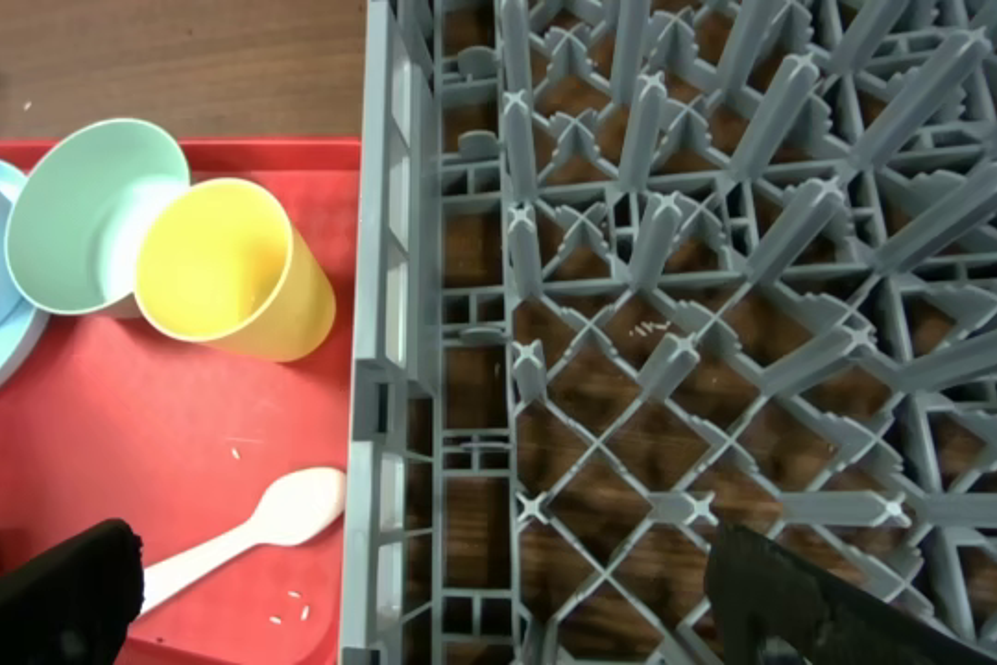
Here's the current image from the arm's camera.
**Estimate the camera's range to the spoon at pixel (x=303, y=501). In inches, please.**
11.9 in

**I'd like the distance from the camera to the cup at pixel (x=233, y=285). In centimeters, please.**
31.6 cm

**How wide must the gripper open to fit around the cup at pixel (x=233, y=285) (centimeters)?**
9.0 cm

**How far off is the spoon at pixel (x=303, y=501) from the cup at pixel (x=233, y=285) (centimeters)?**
11.8 cm

